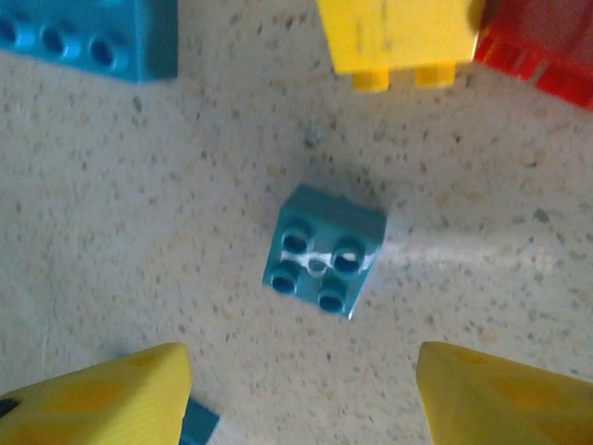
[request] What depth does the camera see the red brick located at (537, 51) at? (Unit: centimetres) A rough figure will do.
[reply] ~6 centimetres
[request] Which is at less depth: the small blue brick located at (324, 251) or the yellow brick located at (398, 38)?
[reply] the yellow brick
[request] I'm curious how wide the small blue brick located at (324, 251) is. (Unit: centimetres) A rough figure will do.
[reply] ~3 centimetres
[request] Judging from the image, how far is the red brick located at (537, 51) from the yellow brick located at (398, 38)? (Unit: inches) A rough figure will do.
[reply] ~1 inch
